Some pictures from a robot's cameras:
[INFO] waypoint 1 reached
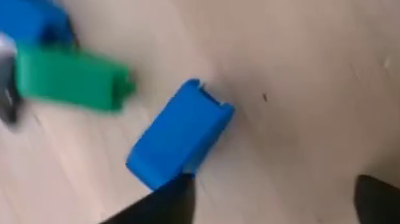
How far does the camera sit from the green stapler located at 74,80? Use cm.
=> About 12.3 cm.
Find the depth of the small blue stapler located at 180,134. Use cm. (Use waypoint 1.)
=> The small blue stapler located at 180,134 sits about 10.6 cm away.
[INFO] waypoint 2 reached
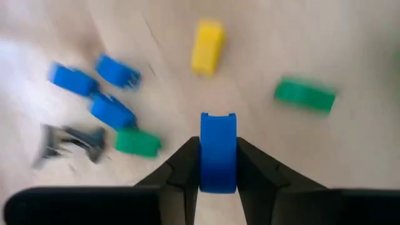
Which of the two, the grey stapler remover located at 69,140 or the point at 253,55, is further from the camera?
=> I'd go with the grey stapler remover located at 69,140.
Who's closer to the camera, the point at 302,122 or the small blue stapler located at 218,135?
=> That's the small blue stapler located at 218,135.
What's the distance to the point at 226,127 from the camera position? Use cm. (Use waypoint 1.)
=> Its depth is about 11.9 cm.
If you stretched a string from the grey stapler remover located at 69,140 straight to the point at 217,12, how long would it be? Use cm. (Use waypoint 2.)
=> Around 18.8 cm, point to point.
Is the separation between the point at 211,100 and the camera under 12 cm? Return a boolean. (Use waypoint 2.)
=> False
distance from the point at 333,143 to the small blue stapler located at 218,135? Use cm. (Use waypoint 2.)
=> Approximately 10.9 cm.
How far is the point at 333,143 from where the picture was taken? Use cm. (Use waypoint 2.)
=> The depth is 15.1 cm.
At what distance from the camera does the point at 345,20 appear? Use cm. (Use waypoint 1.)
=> The point at 345,20 sits about 9.4 cm away.
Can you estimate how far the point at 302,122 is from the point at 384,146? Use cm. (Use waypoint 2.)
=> About 5.7 cm.
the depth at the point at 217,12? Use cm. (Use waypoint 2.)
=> 16.7 cm or so.
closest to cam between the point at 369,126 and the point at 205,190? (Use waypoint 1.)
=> I'd say the point at 369,126.
